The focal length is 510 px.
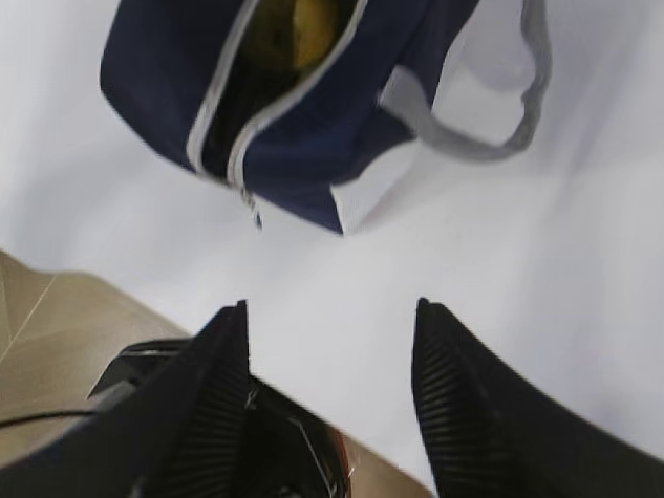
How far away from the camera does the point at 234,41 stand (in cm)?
23.5

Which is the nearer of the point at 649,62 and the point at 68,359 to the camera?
the point at 649,62

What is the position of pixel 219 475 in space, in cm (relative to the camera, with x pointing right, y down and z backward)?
(-2.1, 4.2, -9.8)

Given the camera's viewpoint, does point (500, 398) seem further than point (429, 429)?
No

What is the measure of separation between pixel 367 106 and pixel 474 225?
0.232 metres

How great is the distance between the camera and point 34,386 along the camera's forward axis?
1.275 metres

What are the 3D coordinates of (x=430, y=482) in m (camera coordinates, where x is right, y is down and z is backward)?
(0.074, 0.176, -0.398)

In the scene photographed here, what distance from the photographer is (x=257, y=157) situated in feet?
0.818

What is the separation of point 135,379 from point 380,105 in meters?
1.068

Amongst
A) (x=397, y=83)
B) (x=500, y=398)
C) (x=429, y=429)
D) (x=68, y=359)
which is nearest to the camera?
(x=500, y=398)

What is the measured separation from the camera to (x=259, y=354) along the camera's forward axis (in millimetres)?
422

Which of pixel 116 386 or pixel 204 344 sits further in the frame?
pixel 116 386

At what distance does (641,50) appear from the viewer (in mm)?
420

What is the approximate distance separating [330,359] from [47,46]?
38.4 centimetres

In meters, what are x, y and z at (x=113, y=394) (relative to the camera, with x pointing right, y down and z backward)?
(-0.463, 0.309, -1.114)

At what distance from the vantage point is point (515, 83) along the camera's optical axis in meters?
0.429

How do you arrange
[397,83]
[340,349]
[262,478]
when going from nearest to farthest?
[397,83] → [340,349] → [262,478]

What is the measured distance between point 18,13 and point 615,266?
0.572 meters

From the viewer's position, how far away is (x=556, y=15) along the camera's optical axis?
43.2 centimetres

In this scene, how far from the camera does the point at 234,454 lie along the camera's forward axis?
0.361 ft

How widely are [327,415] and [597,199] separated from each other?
0.896ft

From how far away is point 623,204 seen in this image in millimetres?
407

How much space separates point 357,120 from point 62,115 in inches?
14.16
